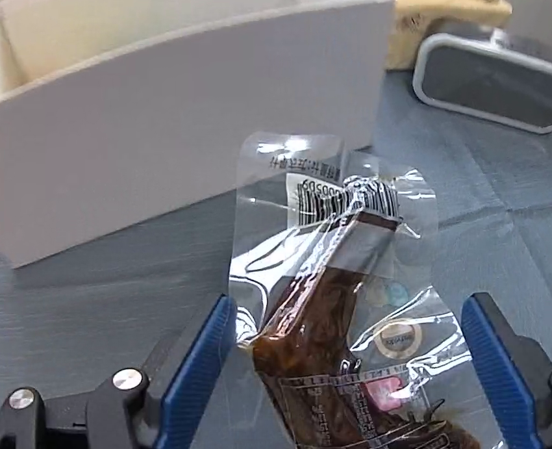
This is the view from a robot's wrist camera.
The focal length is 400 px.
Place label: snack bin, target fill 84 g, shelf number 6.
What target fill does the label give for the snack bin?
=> The label gives a target fill of 84 g.
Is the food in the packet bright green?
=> No, the food in the packet is dark brown.
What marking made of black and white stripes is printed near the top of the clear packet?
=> A barcode
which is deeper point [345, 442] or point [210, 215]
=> point [210, 215]
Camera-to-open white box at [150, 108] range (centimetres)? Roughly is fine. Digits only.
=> 20
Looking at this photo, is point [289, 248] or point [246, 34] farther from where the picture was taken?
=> point [246, 34]
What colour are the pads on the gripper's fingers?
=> The gripper's finger pads are blue.
